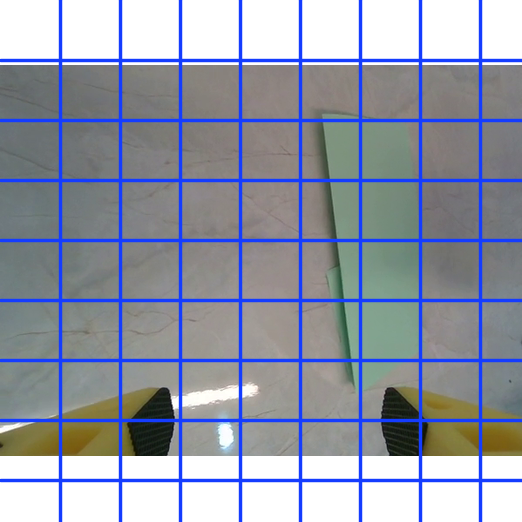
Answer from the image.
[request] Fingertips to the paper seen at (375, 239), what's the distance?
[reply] roughly 19.1 centimetres
